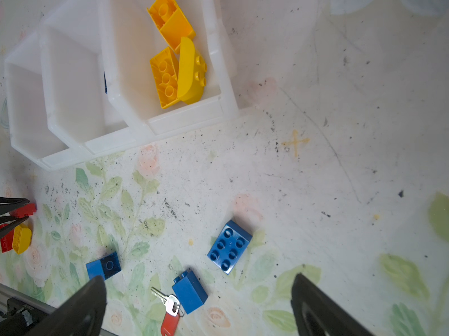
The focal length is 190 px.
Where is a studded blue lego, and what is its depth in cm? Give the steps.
Pixel: (234, 238)
Opposite edges: (216, 265), (241, 228)
Apparent size = √((241 - 216)² + (265 - 228)²) = 45 px
True size ≈ 5.0 cm
Depth = focal length × true size / apparent size = 190 × 5.0 / 45 = 21.1 cm
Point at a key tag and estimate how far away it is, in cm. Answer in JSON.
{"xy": [170, 321], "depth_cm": 27.3}
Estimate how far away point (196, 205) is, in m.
0.253
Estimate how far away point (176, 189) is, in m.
0.266
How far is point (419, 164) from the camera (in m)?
0.160
